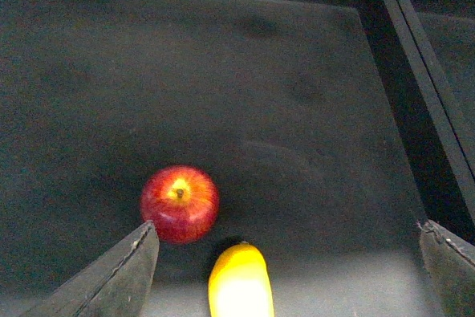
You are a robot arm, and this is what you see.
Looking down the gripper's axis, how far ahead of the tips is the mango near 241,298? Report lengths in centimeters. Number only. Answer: 10.6
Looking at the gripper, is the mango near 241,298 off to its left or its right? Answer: left
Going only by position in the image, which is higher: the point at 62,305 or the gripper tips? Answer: the gripper tips
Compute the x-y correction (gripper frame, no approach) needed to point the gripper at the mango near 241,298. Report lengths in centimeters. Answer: 2.2 to the left, 18.0 down
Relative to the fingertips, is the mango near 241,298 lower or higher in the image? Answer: lower
